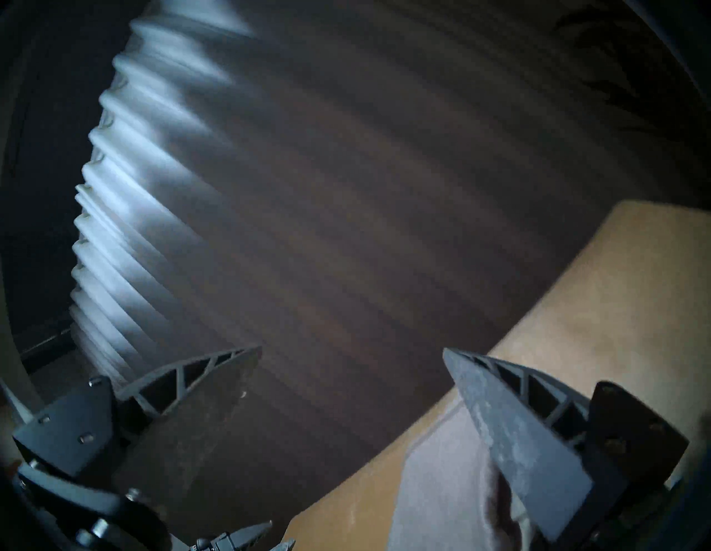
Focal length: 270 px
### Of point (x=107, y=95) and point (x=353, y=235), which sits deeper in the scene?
Point (x=107, y=95).

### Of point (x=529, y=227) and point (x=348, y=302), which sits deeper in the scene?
Point (x=348, y=302).

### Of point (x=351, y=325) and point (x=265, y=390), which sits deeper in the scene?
Point (x=265, y=390).

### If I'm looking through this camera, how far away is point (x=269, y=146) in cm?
101.0 cm.

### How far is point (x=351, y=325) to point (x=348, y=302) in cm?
10.3 cm.

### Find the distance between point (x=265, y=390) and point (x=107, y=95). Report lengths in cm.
188.2 cm.

